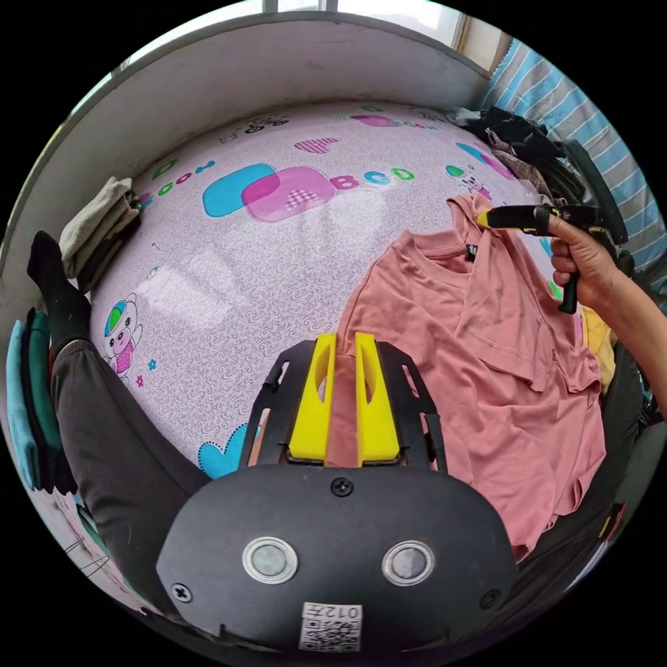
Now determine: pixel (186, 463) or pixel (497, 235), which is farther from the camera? Pixel (497, 235).
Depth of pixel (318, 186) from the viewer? Approx. 24.9 cm.
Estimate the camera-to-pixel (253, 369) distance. Approx. 18.4 cm.
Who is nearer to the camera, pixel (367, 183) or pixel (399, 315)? Pixel (399, 315).
